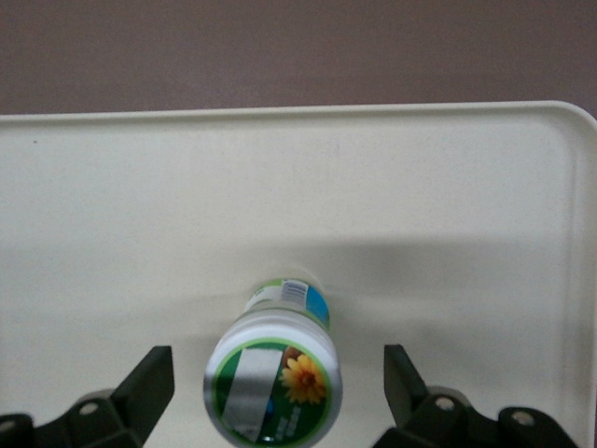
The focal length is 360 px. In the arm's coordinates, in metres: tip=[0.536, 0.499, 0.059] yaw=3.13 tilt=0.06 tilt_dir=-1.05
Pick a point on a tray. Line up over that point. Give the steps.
Tray: at (440, 223)
Where the gripper would land: (280, 347)
Offset right in the picture ≈ 0.090 m
Offset up in the picture ≈ 0.047 m
Picture right, in the arm's axes = (cos(yaw), sin(yaw)) = (cos(3.13), sin(3.13)) = (-1.000, 0.012)
Picture up, in the arm's axes = (-sin(yaw), cos(yaw)) = (-0.012, -1.000)
Move = offset right × picture right + offset up × picture up = 0.090 × (-1.000, 0.012) + 0.047 × (-0.012, -1.000) = (-0.091, -0.046) m
Target = tip + move = (0.536, 0.499) + (-0.091, -0.046) = (0.445, 0.453) m
Length of the move = √((-0.091)² + (-0.046)²) = 0.102 m
Lined up before the move (within 0.02 m)? 0.102 ≥ 0.02, so no
